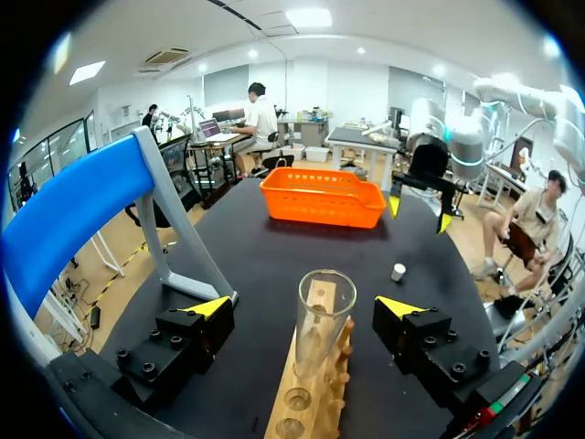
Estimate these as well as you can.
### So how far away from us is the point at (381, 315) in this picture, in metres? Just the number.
0.097

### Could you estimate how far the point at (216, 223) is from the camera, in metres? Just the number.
0.462

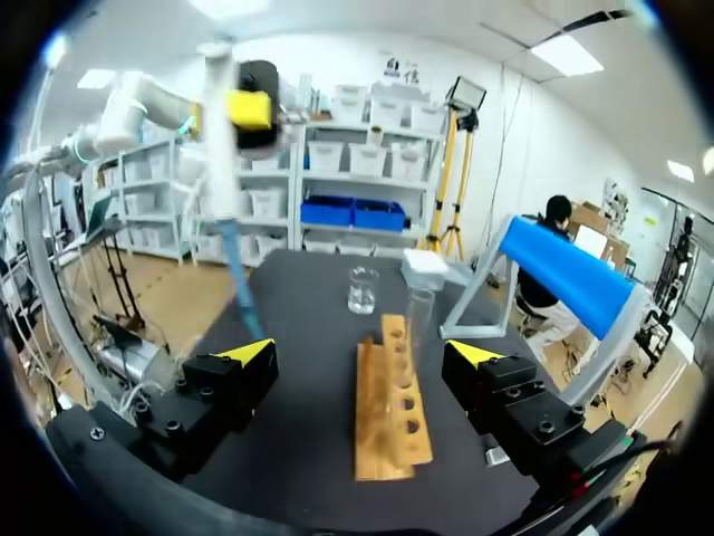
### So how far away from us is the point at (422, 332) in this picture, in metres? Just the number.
0.213

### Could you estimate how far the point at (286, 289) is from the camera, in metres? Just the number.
0.563

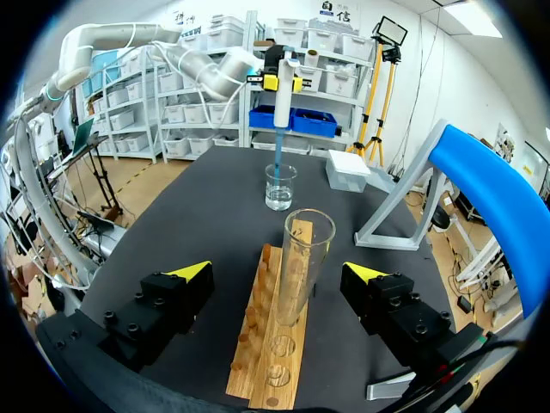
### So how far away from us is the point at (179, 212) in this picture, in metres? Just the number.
0.358

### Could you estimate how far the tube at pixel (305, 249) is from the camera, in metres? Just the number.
0.071

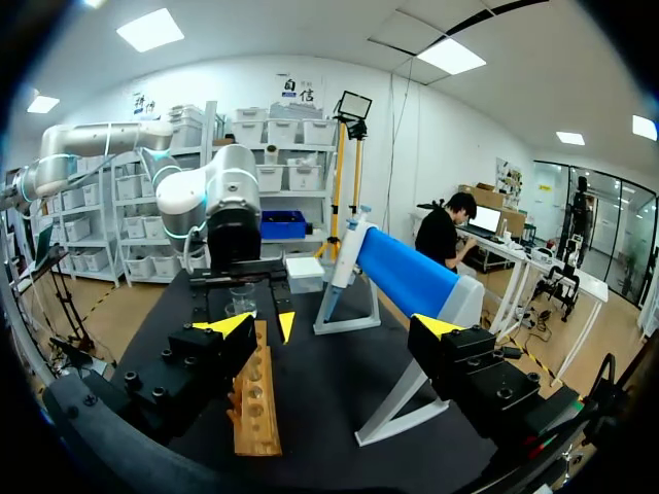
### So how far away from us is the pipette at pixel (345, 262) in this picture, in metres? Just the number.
0.360

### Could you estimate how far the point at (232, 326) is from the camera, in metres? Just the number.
0.086

